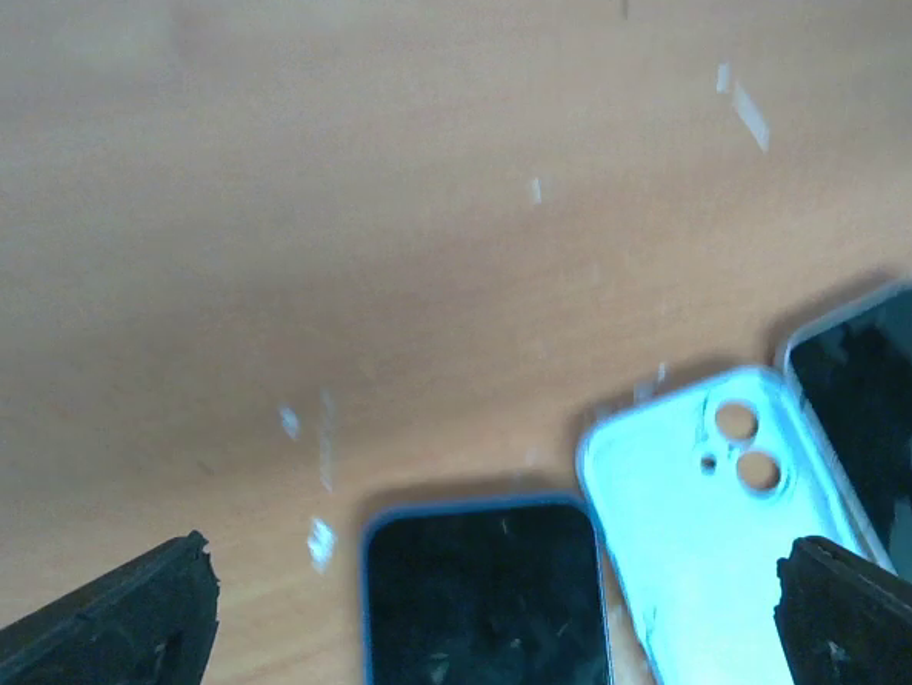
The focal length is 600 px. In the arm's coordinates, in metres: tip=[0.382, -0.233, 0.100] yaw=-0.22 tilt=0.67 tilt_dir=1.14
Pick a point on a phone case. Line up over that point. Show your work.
Phone case: at (695, 541)
Going straight down, the gripper lands at: (450, 534)
Error right in the picture ≈ 0.079 m
Error up in the picture ≈ -0.004 m
Picture right, in the arm's axes = (cos(yaw), sin(yaw)) = (cos(-0.22), sin(-0.22)) = (0.976, -0.218)
Picture up, in the arm's axes = (-sin(yaw), cos(yaw)) = (0.218, 0.976)
Move = error right · picture right + error up · picture up = 0.079 · (0.976, -0.218) + (-0.004) · (0.218, 0.976) = (0.076, -0.021) m
Goal = tip + move = (0.382, -0.233) + (0.076, -0.021) = (0.458, -0.254) m
Length of the move = √(0.076² + (-0.021)²) = 0.079 m
Already lined up (within 0.02 m)? 0.079 ≥ 0.02, so no
